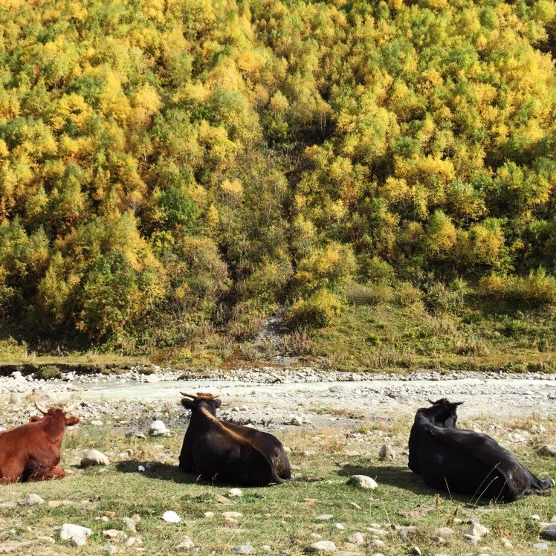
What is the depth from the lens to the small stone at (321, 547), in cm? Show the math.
Edges: (306, 547), (336, 547)
True size across the line of sight ≈ 29.1 cm
Apparent size = 336 − 306 = 30 px
Focal length ≈ 630 px
Distance = focal length × true size / apparent size = 630 × 29.1 / 30 = 611.1 cm
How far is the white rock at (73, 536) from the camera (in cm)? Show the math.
Edges: (59, 530), (88, 539)
True size across the line of sight ≈ 31.4 cm
Apparent size = √((88 − 59)² + (539 − 530)²) = 30 px
Distance = focal length × true size / apparent size = 630 × 31.4 / 30 = 659.4 cm
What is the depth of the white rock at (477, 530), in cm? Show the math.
Edges: (468, 526), (488, 533)
True size across the line of sight ≈ 23.2 cm
Apparent size = √((488 − 468)² + (533 − 526)²) = 21 px
Distance = focal length × true size / apparent size = 630 × 23.2 / 21 = 696.0 cm
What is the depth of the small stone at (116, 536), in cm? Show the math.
Edges: (103, 536), (128, 536)
True size across the line of sight ≈ 26.4 cm
Apparent size = 128 − 103 = 25 px
Distance = focal length × true size / apparent size = 630 × 26.4 / 25 = 665.3 cm
